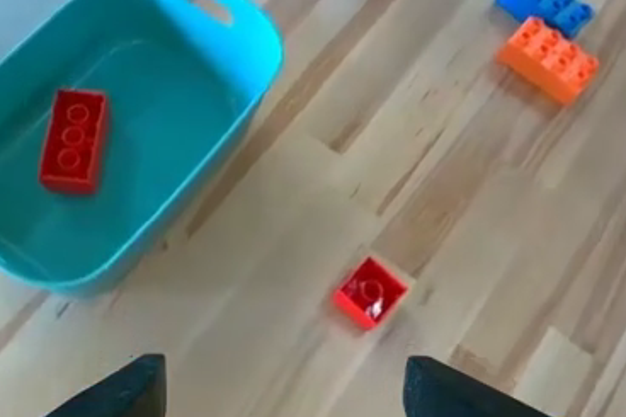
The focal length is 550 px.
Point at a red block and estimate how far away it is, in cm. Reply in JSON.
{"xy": [73, 148], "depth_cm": 34.3}
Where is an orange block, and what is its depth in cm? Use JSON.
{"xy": [541, 55], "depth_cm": 39.1}
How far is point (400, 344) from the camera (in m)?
0.346
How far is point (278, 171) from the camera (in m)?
0.372
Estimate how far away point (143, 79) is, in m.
0.377
